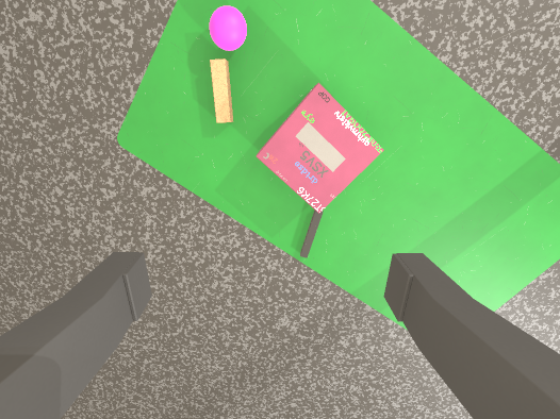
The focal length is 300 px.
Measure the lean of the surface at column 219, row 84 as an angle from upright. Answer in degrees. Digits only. 90
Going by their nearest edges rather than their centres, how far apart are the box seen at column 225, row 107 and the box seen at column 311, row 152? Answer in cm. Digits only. 5
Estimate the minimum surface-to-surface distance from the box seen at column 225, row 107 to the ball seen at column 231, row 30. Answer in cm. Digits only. 1
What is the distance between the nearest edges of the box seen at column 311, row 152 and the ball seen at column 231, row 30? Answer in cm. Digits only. 9
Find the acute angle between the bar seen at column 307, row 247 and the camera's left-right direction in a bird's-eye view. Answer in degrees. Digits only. 75
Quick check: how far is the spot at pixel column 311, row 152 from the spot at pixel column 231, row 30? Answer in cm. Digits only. 16
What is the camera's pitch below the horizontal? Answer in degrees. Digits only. 72
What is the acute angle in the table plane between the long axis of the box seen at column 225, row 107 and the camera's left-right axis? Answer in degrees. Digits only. 88
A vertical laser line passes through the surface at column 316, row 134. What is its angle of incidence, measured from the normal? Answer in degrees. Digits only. 0
